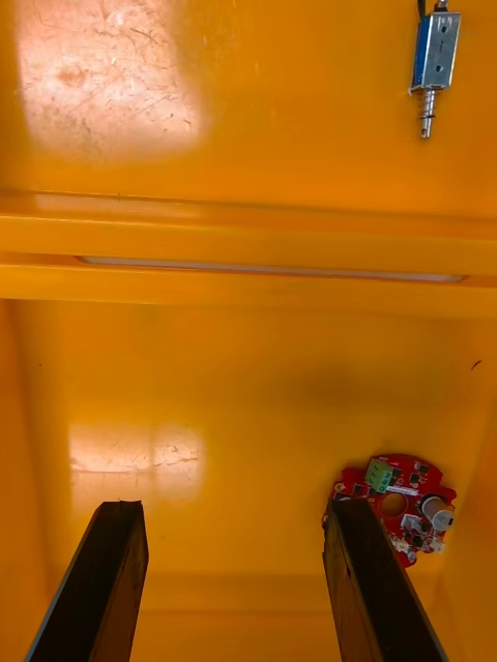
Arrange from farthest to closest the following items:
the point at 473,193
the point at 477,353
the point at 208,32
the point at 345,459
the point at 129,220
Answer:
the point at 345,459
the point at 477,353
the point at 473,193
the point at 208,32
the point at 129,220

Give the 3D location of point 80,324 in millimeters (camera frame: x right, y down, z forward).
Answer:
(-92, 2, 235)

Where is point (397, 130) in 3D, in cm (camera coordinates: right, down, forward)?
(8.2, -9.8, 20.8)

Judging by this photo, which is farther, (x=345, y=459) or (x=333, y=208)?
(x=345, y=459)

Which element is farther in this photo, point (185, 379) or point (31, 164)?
point (185, 379)

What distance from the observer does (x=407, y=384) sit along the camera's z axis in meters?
0.256

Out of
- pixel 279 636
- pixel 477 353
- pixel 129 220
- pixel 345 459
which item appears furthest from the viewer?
pixel 279 636

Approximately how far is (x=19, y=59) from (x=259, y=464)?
26.4 cm

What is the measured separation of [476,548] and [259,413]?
180 millimetres

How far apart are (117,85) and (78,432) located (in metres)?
0.202

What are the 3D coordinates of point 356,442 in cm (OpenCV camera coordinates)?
(7.8, 8.0, 26.8)

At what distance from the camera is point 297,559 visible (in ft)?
0.986

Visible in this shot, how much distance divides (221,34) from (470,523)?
33.8 centimetres

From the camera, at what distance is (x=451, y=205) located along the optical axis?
0.726 feet

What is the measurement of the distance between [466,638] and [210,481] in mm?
214

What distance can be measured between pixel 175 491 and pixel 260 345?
0.397 feet

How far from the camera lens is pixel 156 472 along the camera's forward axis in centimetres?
27.1

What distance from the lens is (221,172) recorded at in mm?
212

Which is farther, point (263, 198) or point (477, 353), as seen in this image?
point (477, 353)

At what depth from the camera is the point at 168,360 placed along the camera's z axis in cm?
24.4

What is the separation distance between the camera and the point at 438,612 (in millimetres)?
316

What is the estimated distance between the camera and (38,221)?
0.512ft

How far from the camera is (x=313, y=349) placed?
24.5 cm
